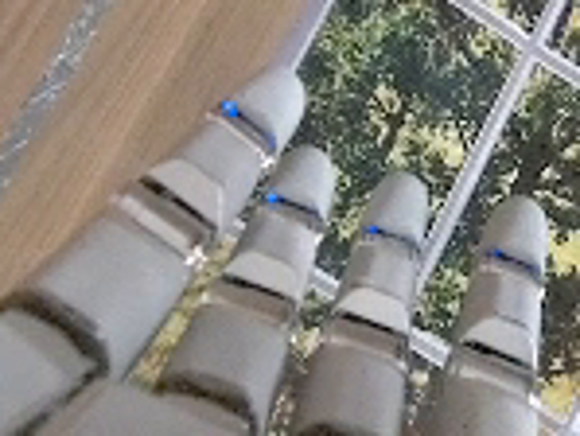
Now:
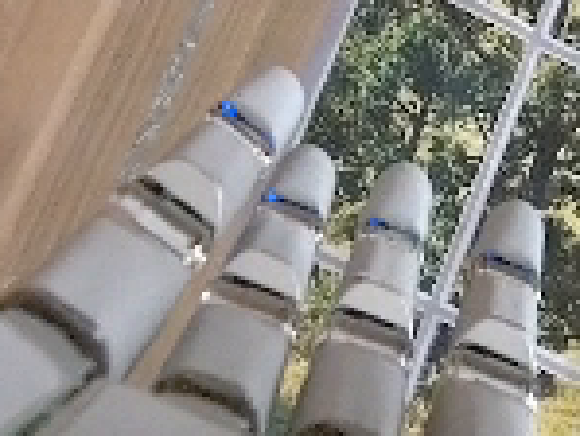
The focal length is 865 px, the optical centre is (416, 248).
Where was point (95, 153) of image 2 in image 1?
out of view
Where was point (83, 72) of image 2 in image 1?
out of view
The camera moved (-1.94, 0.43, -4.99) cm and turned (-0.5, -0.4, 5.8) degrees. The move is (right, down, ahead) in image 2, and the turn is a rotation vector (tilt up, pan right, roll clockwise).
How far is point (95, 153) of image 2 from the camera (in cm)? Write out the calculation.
Same point in image 1: out of view, so can't triangulate
Estimated depth ≈ 28.9 cm
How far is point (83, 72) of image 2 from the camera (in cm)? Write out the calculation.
Same point in image 1: out of view, so can't triangulate
Estimated depth ≈ 25.6 cm
